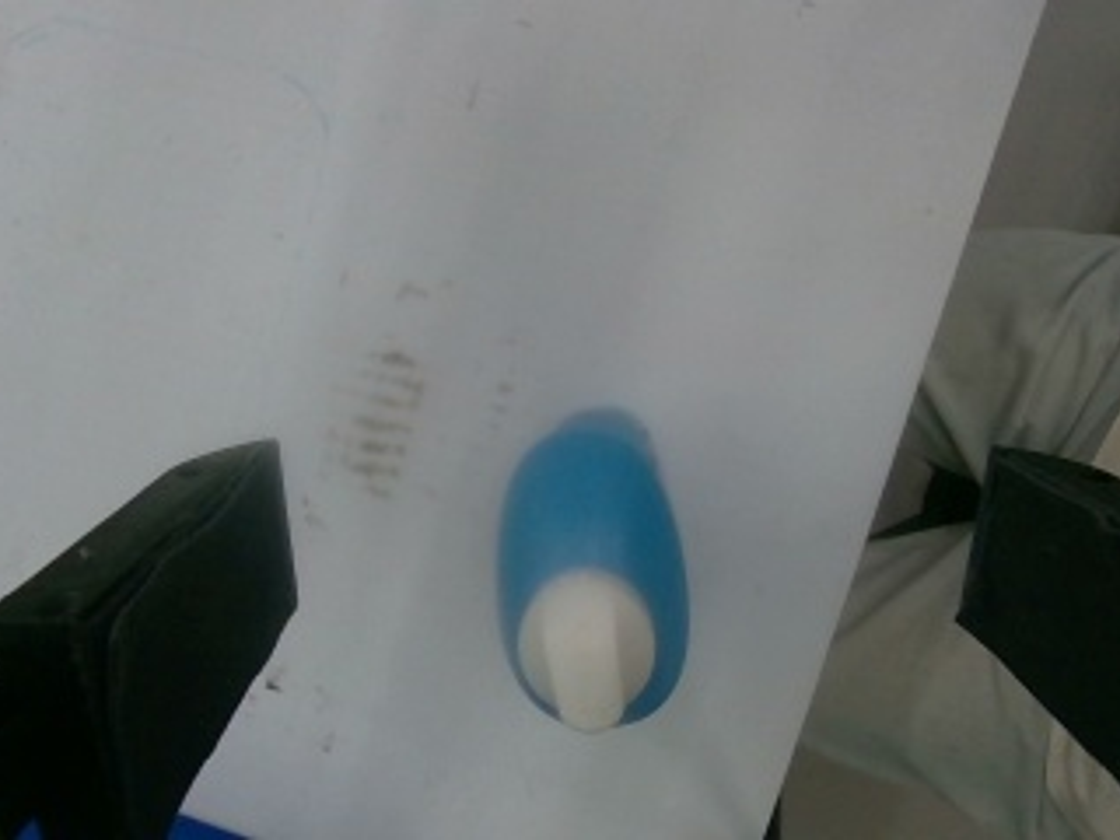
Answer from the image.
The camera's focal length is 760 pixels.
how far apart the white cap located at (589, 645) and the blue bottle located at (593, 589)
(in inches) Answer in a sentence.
The white cap located at (589, 645) and the blue bottle located at (593, 589) are 0.6 inches apart.

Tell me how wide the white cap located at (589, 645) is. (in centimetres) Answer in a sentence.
To fit around the white cap located at (589, 645), the fingers should spread 3.4 centimetres.

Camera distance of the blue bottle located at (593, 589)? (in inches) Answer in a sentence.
The z-distance from the camera to the blue bottle located at (593, 589) is 7.2 inches.

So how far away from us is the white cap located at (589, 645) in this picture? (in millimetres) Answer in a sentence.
Looking through the camera, the white cap located at (589, 645) is about 173 millimetres away.

